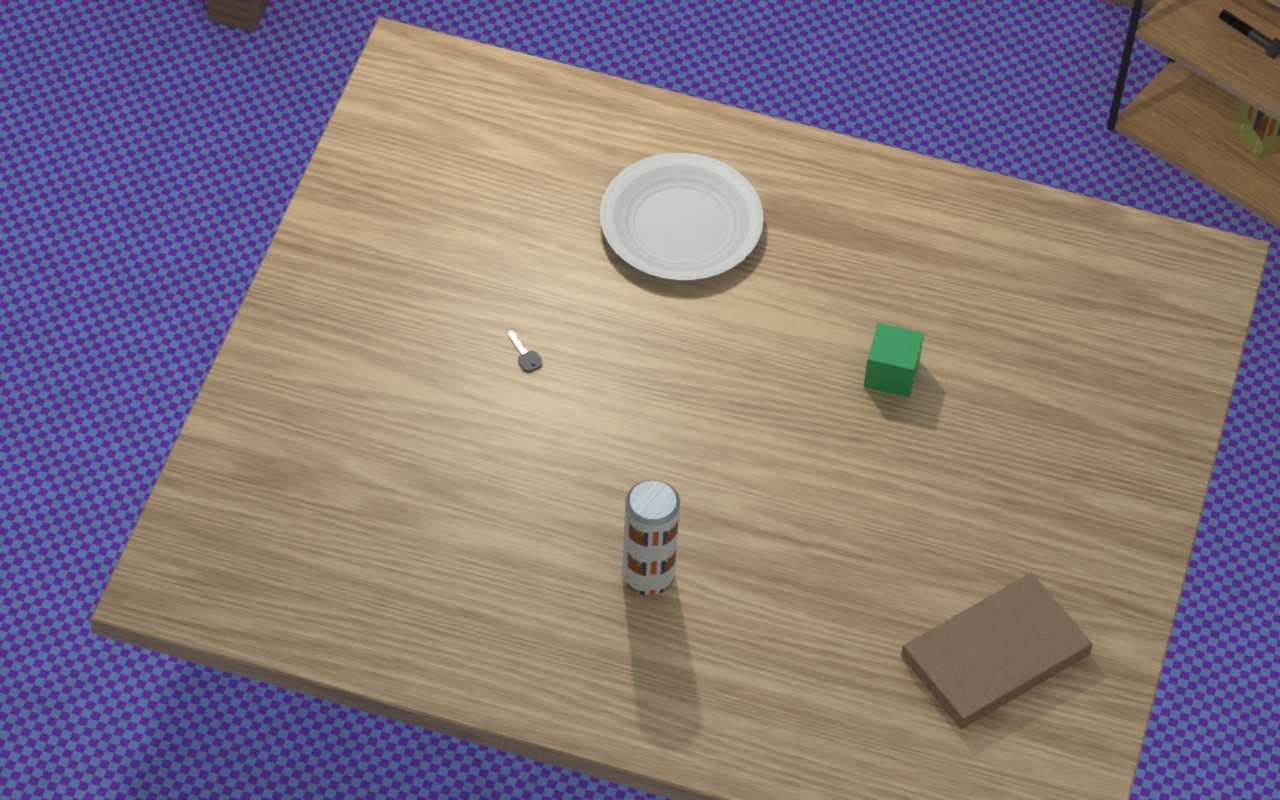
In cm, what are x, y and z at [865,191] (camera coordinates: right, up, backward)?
(24.4, 22.6, -369.3)

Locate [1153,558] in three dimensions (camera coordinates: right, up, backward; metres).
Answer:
(0.516, -0.159, -3.425)

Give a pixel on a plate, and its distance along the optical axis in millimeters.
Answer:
(681, 216), 3660 millimeters

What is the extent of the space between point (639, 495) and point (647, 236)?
1.455 ft

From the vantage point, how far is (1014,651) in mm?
3329

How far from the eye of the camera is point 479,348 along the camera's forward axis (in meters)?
3.553

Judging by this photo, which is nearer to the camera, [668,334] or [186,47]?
[668,334]

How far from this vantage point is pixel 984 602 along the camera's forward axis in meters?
3.362

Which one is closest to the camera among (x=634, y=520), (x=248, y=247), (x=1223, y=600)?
(x=634, y=520)

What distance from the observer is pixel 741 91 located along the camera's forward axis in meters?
5.007

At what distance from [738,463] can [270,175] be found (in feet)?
5.219

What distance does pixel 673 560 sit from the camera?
3.348 m

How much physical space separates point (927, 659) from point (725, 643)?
19.9 cm

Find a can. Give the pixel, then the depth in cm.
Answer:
[650,537], 329.1 cm

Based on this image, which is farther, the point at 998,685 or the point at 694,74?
the point at 694,74

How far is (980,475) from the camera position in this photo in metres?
3.478

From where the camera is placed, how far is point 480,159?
12.148 ft

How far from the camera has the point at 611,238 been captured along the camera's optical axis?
142.60 inches

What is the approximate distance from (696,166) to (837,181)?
0.155 metres
